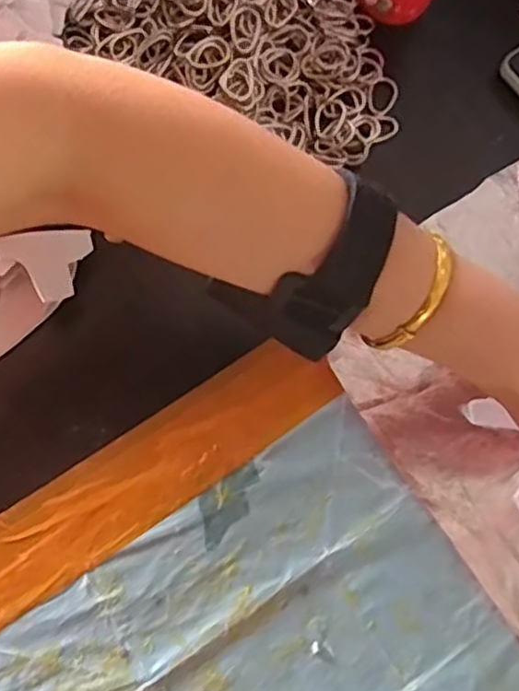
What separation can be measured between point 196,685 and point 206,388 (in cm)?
15.6

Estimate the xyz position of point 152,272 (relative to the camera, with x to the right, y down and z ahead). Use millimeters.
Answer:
(-77, -52, 476)

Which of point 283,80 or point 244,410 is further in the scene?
point 283,80

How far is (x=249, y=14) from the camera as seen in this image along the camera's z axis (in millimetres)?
434

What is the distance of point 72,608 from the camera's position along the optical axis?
0.35m

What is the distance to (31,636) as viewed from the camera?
1.121 ft

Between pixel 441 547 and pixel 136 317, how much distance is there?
252 millimetres

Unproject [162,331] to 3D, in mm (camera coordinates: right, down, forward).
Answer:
(-73, -10, 495)

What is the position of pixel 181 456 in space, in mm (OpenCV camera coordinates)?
(-45, 62, 376)

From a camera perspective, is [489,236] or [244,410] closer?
[244,410]

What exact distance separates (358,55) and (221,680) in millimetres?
388

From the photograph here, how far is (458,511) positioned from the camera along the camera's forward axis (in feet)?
1.29

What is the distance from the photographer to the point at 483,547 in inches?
15.42

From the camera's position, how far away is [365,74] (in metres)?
0.45

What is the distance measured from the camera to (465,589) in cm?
38.3

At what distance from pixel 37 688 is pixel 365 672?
0.17 meters

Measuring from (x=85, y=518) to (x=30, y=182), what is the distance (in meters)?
0.20

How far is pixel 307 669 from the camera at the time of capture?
359mm

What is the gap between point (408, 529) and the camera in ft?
1.26

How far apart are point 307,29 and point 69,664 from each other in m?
0.41

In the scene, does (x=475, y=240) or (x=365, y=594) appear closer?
(x=365, y=594)
